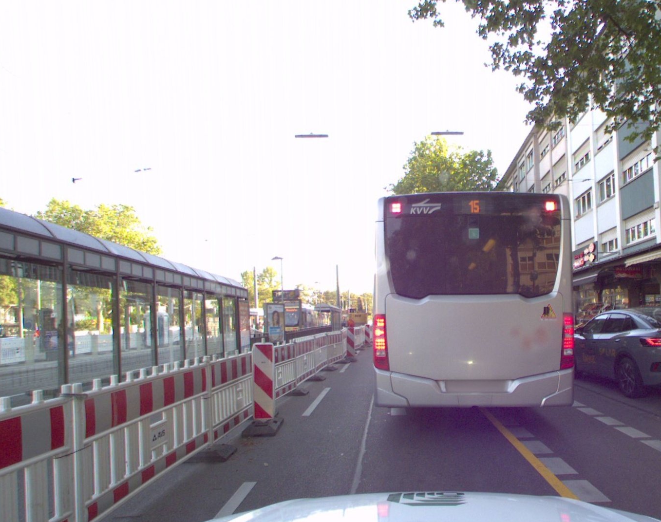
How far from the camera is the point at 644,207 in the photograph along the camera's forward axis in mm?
18180

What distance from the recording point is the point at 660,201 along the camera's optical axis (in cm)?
1676

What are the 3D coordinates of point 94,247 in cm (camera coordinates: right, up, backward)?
(-374, 17, -873)

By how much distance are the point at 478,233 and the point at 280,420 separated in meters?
3.71

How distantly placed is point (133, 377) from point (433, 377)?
10.5 ft

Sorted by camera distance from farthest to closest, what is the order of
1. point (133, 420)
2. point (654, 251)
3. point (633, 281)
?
1. point (633, 281)
2. point (654, 251)
3. point (133, 420)

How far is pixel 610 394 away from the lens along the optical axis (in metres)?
7.82

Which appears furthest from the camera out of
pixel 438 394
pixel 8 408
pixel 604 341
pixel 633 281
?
pixel 633 281

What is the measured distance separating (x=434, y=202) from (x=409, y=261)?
800 millimetres

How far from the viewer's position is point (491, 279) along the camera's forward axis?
551 cm

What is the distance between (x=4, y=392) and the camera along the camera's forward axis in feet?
9.69

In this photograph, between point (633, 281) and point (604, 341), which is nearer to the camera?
point (604, 341)

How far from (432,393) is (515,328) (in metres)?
1.29

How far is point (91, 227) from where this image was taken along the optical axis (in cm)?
6569

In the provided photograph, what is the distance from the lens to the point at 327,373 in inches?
515

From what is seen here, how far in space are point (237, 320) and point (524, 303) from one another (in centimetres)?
1169

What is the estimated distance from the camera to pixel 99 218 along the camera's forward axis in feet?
212

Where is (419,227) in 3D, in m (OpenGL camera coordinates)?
(1.13, 0.41, -5.81)

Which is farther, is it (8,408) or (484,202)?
(484,202)

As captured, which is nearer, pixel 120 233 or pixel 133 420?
pixel 133 420

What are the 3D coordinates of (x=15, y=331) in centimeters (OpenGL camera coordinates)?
(-167, -40, -293)

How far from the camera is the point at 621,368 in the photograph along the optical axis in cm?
760

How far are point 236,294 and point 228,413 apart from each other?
392 inches
